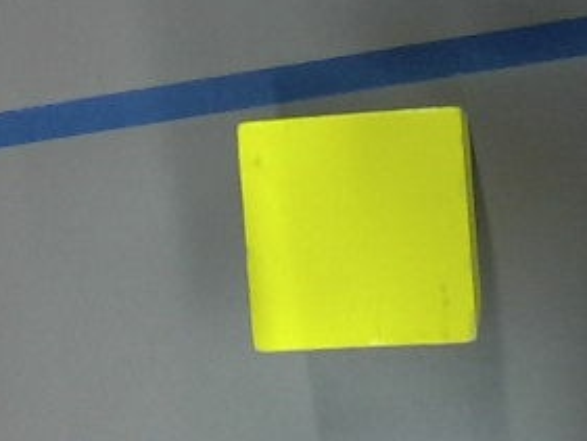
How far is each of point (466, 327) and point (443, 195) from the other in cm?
2.9

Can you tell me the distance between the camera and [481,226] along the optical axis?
0.826 ft

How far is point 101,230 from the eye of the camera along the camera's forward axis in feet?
0.898

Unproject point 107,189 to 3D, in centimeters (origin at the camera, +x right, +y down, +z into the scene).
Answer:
(-5.0, -0.9, 27.3)

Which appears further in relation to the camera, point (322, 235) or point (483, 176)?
point (483, 176)

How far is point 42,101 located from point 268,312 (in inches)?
4.04

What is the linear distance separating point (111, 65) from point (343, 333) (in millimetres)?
108

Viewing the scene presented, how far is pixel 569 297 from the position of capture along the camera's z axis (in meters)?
0.248

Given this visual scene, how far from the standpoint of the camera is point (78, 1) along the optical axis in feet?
0.891

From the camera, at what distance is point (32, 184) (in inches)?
10.90

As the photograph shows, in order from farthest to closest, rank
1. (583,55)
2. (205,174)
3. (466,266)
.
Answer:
(205,174) → (583,55) → (466,266)

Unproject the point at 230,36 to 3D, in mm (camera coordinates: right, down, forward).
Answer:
(-17, -50, 263)

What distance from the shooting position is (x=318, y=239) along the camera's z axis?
0.693 ft

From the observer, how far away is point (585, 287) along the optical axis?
247mm

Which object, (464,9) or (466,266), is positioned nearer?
(466,266)

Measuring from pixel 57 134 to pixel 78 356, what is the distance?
61 mm

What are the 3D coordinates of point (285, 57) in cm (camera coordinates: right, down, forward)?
(-0.2, -4.4, 26.0)

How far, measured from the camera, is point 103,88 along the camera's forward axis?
0.271 m

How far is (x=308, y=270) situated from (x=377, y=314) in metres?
0.018

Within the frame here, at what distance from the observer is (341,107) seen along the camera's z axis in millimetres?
258

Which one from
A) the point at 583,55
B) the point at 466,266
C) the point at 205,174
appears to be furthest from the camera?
the point at 205,174

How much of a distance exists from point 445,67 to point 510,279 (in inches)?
2.29

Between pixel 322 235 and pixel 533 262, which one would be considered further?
pixel 533 262
